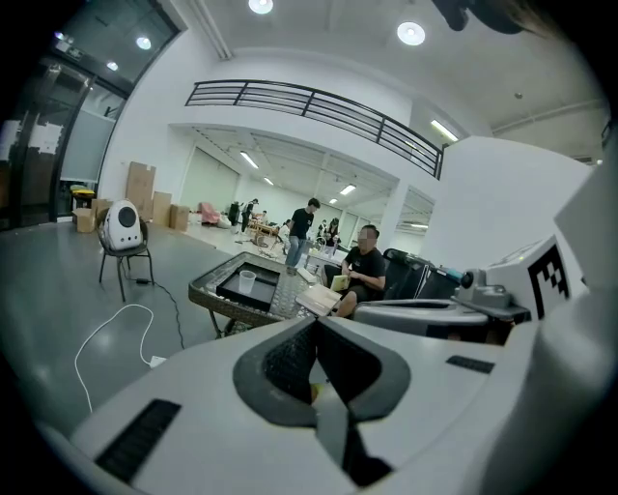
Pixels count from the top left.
Input: Check if pixel column 333, row 160 is closer to camera than pixel column 341, row 173.
Output: yes
Input: How far away from the viewer does pixel column 246, row 210 sit? Roughly is fine. Reply in plain English.
Output: 5.1 meters, roughly.
Input: Give me the range from the camera to pixel column 190, row 255. Roughly is fine. Reply in plain English.
Output: That's 2.1 meters.
Input: Pixel column 180, row 231 — depth? Roughly is fine. Reply in plain English.
Output: It's roughly 3.1 meters from the lens.
Input: Which one is more in the foreground, pixel column 281, row 119 or pixel column 262, row 295? Reply in plain English.
Output: Pixel column 262, row 295 is nearer the lens.
